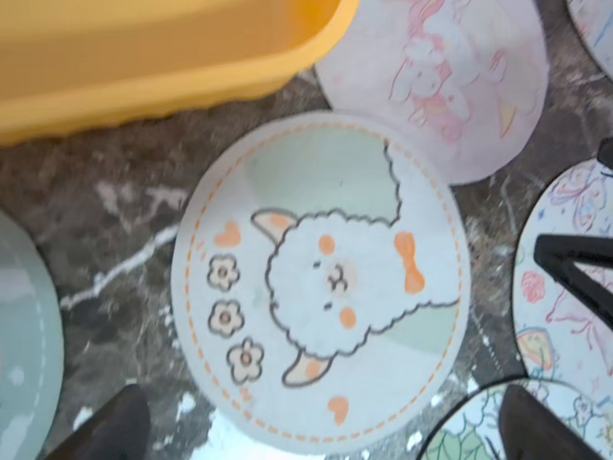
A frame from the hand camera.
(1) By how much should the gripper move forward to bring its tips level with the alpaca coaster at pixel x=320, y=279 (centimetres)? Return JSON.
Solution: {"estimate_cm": 11.0}
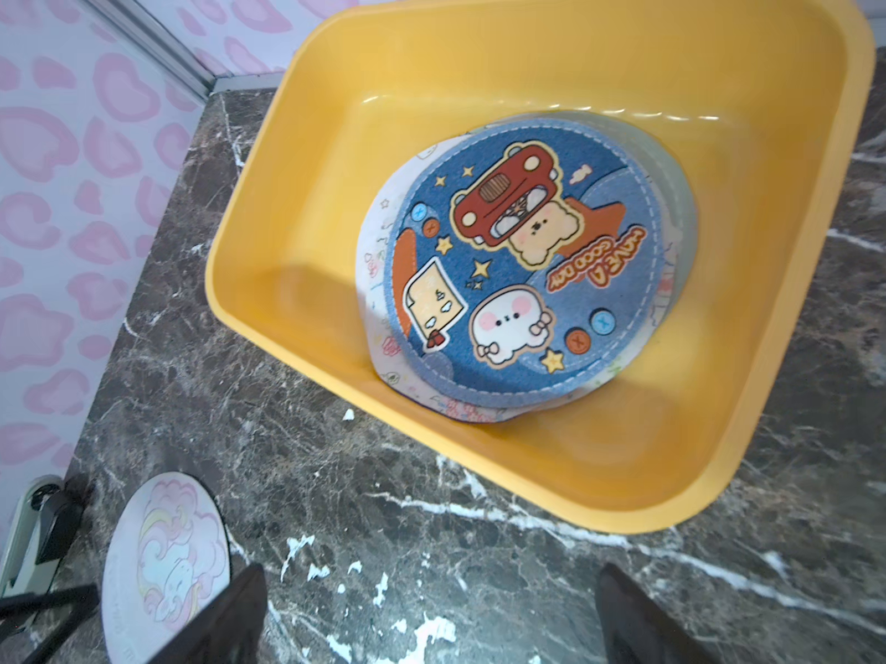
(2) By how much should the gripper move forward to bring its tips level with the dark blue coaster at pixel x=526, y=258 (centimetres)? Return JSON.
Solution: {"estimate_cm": 16.9}
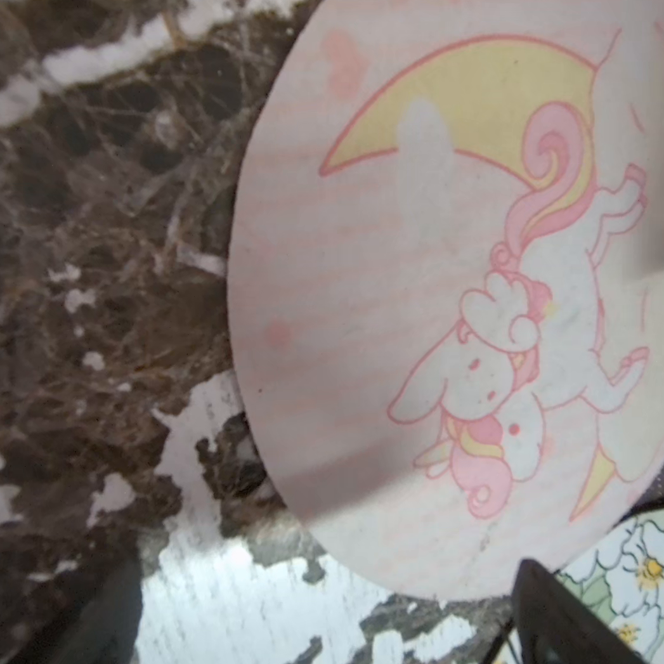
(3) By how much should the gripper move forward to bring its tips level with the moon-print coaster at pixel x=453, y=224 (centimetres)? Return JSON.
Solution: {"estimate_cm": 5.1}
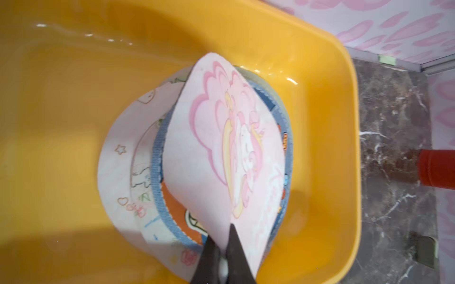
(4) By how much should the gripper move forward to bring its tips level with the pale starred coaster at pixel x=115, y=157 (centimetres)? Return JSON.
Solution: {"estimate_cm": 5.6}
